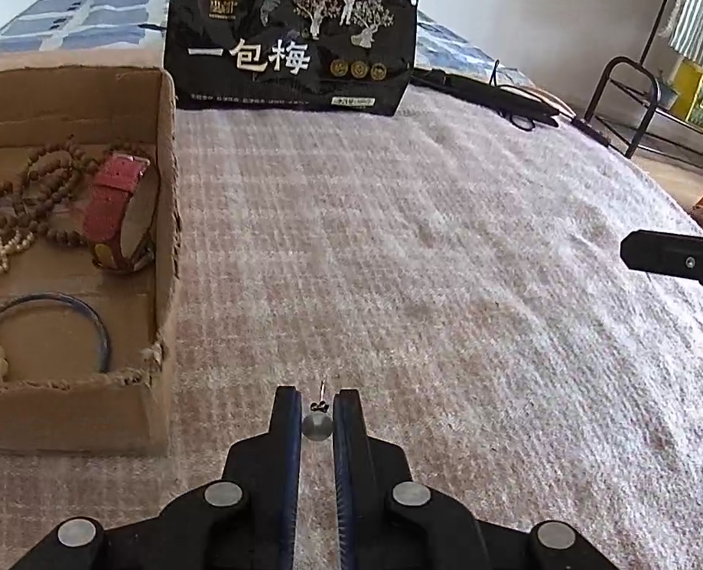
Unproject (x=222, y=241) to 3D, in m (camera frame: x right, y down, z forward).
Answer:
(-0.074, -0.025, 0.264)

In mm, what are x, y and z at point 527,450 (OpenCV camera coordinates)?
(86, 80, 208)

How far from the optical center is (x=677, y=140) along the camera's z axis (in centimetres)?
221.0

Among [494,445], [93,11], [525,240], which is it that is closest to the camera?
[494,445]

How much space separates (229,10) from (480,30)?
1.741 meters

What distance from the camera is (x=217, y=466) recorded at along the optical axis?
171mm

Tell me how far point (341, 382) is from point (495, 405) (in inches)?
3.13

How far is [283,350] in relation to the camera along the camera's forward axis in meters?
0.219

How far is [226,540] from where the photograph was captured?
0.070 meters

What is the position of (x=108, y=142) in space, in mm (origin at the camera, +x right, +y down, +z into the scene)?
(-179, -107, 306)

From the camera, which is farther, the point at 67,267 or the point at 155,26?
the point at 155,26

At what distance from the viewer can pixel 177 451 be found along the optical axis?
17.1 centimetres

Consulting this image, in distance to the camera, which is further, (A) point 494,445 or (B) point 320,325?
(B) point 320,325

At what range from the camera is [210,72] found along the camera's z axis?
1.199 ft

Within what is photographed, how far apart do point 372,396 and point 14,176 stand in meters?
0.263

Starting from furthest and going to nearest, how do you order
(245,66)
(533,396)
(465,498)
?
(245,66) > (533,396) > (465,498)

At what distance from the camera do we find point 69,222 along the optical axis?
0.236 meters

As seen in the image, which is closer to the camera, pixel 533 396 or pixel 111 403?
pixel 111 403

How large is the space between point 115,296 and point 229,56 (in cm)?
25.5

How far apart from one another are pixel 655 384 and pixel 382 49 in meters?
0.371

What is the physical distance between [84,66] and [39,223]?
0.127 m

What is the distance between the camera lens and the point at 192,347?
0.680 feet

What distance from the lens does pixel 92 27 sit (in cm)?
58.5
